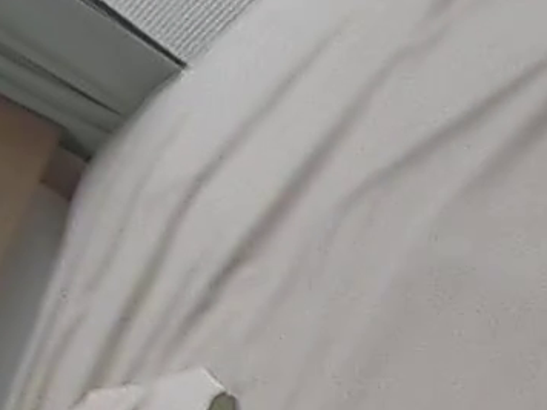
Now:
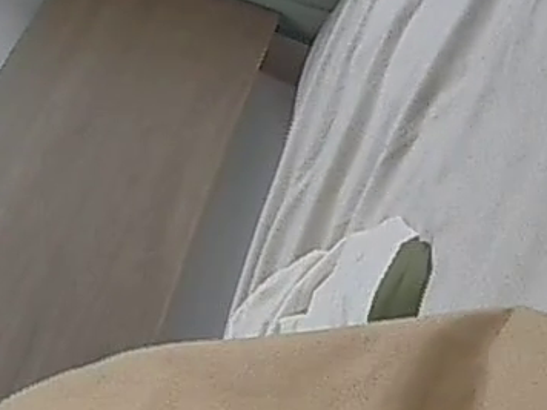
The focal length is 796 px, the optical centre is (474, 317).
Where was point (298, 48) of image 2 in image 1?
[76, 164]
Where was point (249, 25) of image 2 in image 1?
[32, 136]
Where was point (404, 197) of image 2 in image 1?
[207, 351]
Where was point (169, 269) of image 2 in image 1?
out of view
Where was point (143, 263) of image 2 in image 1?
out of view
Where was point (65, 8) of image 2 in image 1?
out of view
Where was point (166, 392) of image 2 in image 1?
out of view
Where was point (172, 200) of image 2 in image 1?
out of view
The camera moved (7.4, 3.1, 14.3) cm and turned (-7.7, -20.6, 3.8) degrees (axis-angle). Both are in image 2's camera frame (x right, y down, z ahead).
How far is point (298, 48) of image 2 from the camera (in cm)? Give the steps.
In image 1: (76, 164)
Lens distortion: too large to triangulate
Depth by eye ≈ 144.0 cm
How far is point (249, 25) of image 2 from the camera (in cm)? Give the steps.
In image 1: (32, 136)
Lens distortion: too large to triangulate
Depth by eye ≈ 137.4 cm
